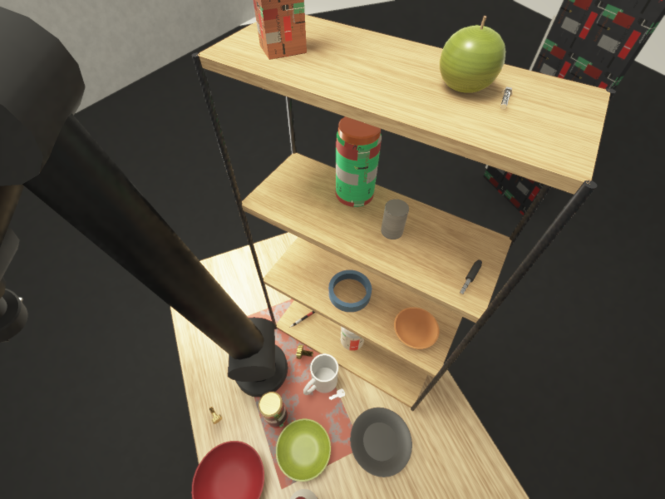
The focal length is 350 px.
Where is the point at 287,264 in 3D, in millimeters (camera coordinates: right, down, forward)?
(-109, 37, 839)

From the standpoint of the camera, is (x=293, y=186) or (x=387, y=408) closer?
(x=293, y=186)

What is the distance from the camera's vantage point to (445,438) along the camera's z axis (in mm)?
854

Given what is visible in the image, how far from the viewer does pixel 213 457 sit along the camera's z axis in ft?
2.646

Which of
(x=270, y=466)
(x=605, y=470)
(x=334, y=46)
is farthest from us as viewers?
(x=605, y=470)

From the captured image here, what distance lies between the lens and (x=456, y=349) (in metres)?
0.567

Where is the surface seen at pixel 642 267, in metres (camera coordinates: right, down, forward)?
(1.872, 0.108, 2.113)

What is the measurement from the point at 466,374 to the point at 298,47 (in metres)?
1.713

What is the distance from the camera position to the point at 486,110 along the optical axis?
34.7 centimetres

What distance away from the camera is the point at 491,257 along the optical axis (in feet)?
1.795

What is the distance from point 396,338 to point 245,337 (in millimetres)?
310

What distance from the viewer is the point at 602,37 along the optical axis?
1601mm

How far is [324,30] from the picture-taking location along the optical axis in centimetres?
45.8

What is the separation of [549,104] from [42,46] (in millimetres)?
484

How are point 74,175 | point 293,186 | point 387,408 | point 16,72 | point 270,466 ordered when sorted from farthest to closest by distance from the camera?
point 387,408
point 270,466
point 293,186
point 74,175
point 16,72

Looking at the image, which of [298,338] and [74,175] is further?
[298,338]

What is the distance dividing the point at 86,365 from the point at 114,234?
174.2cm

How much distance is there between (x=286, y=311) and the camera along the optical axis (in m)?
1.041

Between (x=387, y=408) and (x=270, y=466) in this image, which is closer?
(x=270, y=466)

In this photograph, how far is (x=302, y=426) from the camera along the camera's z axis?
2.805 ft

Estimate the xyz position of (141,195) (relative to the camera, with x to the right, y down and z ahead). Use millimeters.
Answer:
(-242, -68, 443)

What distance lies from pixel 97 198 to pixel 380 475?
2.593ft

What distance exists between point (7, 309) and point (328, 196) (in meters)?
0.553
